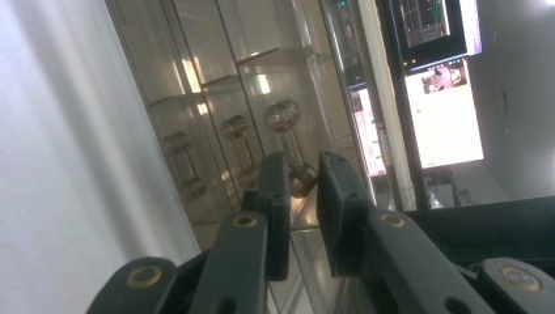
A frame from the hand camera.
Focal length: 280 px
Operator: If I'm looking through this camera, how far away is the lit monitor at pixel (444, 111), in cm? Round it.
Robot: The depth is 136 centimetres.
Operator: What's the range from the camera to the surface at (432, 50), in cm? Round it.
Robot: Close to 133 centimetres.
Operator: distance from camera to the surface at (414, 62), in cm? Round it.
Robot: It's about 137 centimetres away.
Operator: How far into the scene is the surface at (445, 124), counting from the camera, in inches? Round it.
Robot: I'd say 54 inches.
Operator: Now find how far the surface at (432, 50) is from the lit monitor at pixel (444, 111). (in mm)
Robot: About 296 millimetres, straight-line.
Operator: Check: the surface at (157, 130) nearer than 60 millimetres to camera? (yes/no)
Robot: no
